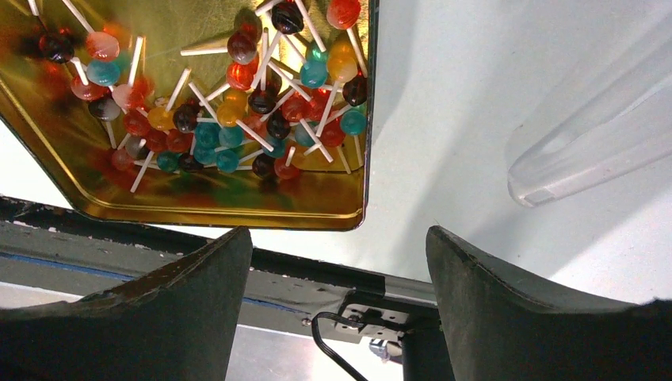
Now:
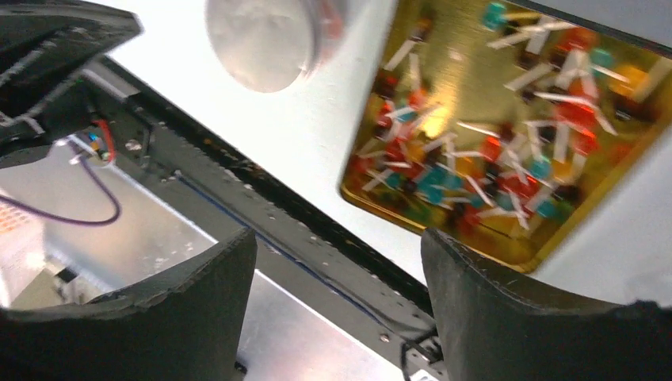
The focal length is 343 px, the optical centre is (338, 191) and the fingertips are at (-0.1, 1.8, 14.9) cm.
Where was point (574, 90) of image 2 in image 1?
out of view
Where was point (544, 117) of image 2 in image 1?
out of view
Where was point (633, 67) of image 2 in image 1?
out of view
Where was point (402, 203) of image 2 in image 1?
[203, 184]
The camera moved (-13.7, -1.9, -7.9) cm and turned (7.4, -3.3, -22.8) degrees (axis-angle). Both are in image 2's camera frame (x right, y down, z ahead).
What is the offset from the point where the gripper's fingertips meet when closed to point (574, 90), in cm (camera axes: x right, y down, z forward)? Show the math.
Match in image 1: out of view, so can't triangulate
Depth by eye: about 22.2 cm
Right of the camera: about 15.5 cm
Down from the camera: about -6.6 cm
Offset = (right, down, depth) - fingertips = (15.5, -6.6, 22.2) - (-0.1, 1.8, 14.9) = (15.6, -8.4, 7.3) cm
Between the fingers? no
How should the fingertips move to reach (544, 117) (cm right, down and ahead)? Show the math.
Match in image 1: out of view, so can't triangulate
Depth by eye: about 24.0 cm
Right of the camera = (x - centre x) * depth / focal length = (544 - 338) * 24.0 / 343 = 14.4 cm
Down from the camera = (y - centre y) * depth / focal length = (117 - 191) * 24.0 / 343 = -5.2 cm
Offset = (right, down, depth) - fingertips = (14.4, -5.2, 24.0) - (-0.1, 1.8, 14.9) = (14.5, -7.0, 9.1) cm
Between the fingers? no
